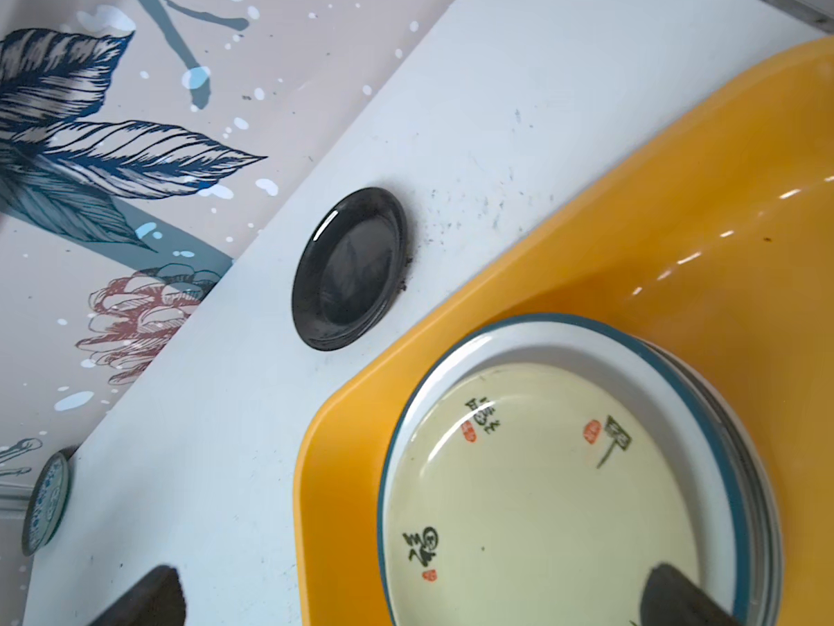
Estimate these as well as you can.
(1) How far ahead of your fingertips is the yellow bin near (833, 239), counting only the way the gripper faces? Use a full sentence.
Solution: Looking down the gripper's axis, the fingertips are behind the yellow bin near (833, 239) by 5.6 inches.
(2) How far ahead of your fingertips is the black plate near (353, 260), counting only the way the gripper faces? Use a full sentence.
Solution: Looking down the gripper's axis, the fingertips are behind the black plate near (353, 260) by 14.3 inches.
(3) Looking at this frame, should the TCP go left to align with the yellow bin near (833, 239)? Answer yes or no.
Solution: no
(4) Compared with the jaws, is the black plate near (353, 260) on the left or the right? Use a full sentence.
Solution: To center on the black plate near (353, 260), the arm must translate left.
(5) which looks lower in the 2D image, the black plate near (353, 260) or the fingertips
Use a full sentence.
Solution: In the 2D image, the fingertips appear lower than the black plate near (353, 260).
